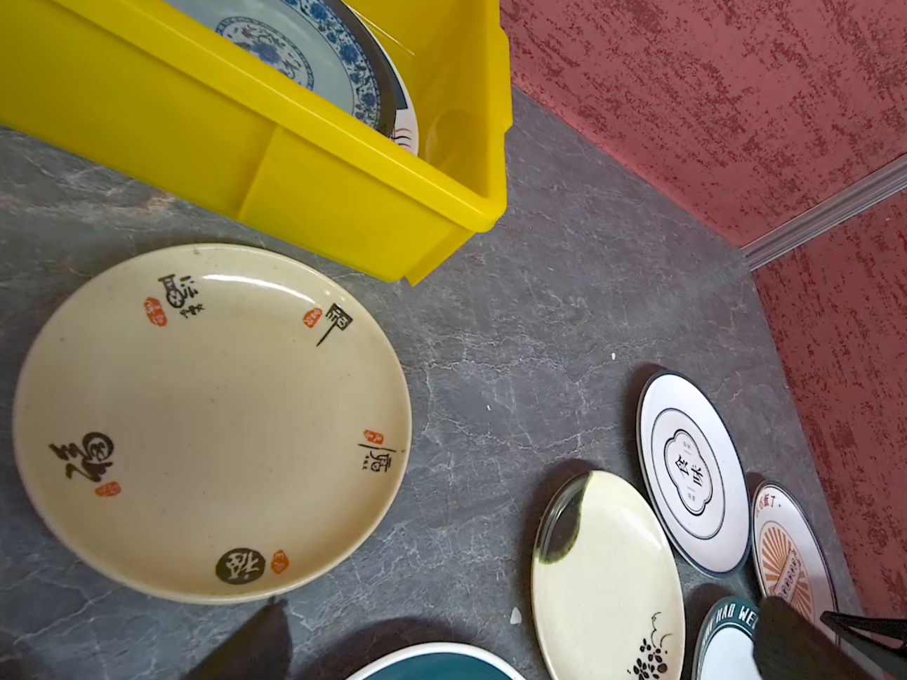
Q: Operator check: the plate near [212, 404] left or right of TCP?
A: left
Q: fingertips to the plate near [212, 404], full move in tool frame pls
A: left 13.8 centimetres, down 2.6 centimetres and forward 12.2 centimetres
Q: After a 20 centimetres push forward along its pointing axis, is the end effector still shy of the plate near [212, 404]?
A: nope
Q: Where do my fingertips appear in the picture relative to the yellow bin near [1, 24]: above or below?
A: below
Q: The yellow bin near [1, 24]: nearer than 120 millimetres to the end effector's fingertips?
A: nope
